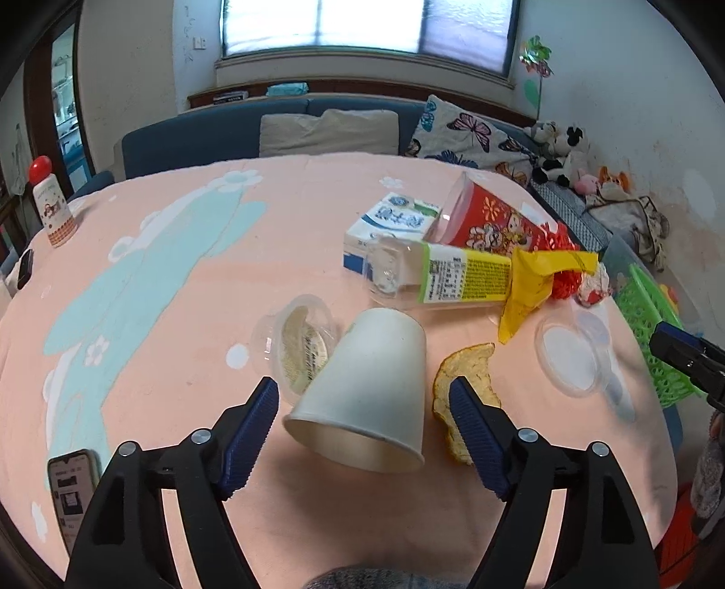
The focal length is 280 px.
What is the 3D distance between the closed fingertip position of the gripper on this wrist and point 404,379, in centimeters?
2.3

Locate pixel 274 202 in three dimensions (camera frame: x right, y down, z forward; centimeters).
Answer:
(-11.8, -14.4, 34.8)

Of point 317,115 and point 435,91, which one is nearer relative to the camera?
point 317,115

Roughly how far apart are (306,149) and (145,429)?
1.102 metres

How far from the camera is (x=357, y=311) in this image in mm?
233

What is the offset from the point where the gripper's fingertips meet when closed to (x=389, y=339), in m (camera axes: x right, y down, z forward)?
(0.015, -0.018, 0.022)

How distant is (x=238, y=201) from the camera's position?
348 mm

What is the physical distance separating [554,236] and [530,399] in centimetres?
17.5

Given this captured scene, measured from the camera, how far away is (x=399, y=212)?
10.51 inches

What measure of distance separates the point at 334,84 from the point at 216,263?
4.446 feet

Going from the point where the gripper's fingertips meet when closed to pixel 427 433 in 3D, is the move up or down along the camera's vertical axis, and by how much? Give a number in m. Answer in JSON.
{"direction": "down", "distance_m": 0.048}

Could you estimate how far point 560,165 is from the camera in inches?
36.69

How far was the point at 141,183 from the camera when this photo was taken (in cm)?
41.7

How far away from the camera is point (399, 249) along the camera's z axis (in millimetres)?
160

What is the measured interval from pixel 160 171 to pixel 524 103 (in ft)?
7.049

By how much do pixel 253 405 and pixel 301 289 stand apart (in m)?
0.166

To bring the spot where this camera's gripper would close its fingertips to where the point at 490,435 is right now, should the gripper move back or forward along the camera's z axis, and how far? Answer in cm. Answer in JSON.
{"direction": "back", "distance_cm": 5.7}

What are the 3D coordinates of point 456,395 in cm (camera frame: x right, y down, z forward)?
(3.8, 3.5, 10.3)

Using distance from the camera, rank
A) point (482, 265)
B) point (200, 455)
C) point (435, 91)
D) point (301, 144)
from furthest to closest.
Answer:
point (435, 91)
point (301, 144)
point (482, 265)
point (200, 455)

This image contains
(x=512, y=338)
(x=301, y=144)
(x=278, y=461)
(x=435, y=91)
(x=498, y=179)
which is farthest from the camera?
(x=435, y=91)

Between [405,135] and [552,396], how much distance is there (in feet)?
3.857

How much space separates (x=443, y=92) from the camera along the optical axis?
1.111 meters

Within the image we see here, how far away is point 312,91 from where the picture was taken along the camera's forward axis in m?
1.091

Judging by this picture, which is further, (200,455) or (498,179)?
(498,179)

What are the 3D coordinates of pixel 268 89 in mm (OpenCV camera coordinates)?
(-480, -1119, 1044)

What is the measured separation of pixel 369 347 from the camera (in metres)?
0.146
